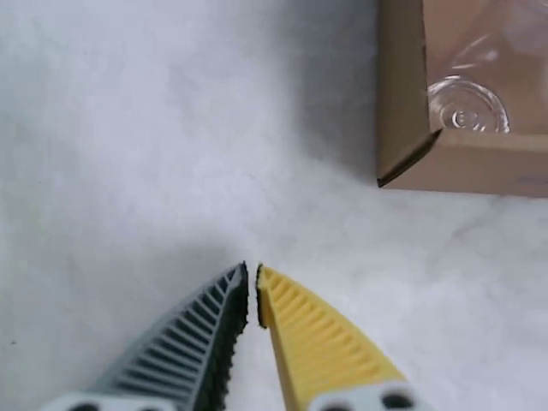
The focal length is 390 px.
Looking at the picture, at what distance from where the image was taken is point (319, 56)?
18.1 cm

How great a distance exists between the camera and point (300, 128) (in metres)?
0.174

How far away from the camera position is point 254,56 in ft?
0.589

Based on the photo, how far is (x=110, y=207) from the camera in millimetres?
162

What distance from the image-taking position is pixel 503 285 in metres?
0.165

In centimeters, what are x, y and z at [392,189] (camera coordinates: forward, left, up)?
(17.0, -5.2, 0.8)

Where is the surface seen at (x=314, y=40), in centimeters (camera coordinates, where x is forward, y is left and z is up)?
(18.3, -1.9, 7.8)

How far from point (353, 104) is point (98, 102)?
115 mm

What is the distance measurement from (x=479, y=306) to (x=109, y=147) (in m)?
0.171

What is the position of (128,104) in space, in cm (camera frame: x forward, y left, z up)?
(17.2, 6.5, 4.5)

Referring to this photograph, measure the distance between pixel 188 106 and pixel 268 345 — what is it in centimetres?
10.8

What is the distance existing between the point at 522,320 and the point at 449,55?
0.121 meters

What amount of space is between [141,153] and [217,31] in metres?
0.069

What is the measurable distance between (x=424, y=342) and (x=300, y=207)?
7.5cm

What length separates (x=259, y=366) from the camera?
5.96 inches

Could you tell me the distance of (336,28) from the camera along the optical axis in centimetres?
18.6

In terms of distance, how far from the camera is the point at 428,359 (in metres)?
0.158

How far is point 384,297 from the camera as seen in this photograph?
0.534ft
